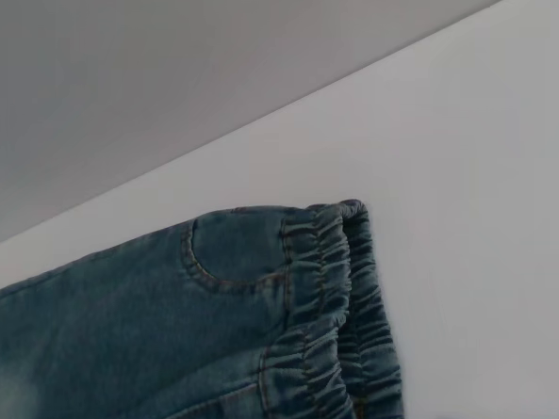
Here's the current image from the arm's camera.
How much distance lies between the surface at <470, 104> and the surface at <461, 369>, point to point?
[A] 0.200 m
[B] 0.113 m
[A]

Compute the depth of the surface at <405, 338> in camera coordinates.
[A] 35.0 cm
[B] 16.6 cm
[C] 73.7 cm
[A]

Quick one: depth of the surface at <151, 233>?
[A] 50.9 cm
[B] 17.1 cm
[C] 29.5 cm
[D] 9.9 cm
[A]

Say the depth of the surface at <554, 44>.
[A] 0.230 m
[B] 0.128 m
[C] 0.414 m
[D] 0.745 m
[C]

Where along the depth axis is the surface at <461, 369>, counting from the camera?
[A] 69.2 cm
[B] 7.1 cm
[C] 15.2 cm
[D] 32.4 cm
[D]

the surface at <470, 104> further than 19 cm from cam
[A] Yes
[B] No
[A]

